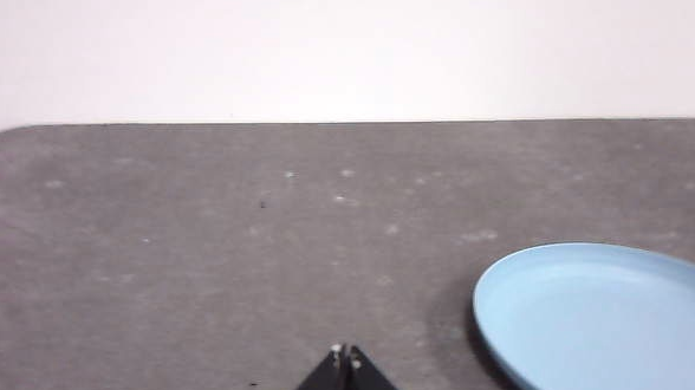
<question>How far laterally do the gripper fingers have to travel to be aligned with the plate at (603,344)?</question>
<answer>Estimate: 6.4 in right.</answer>
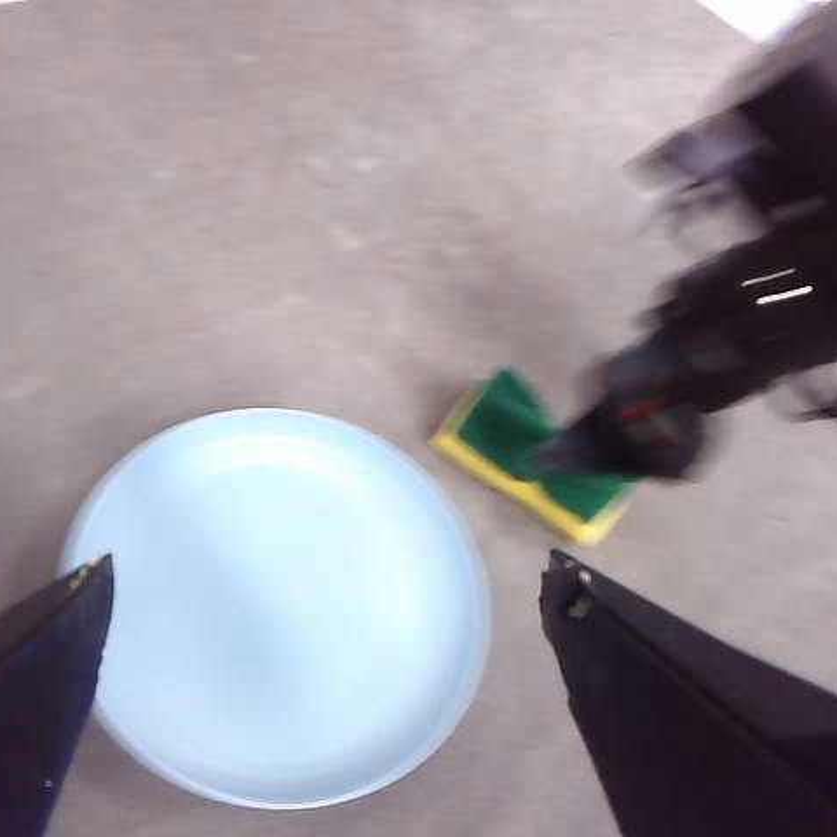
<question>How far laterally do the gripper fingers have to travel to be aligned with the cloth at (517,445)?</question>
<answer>Estimate: 4.3 in right.</answer>
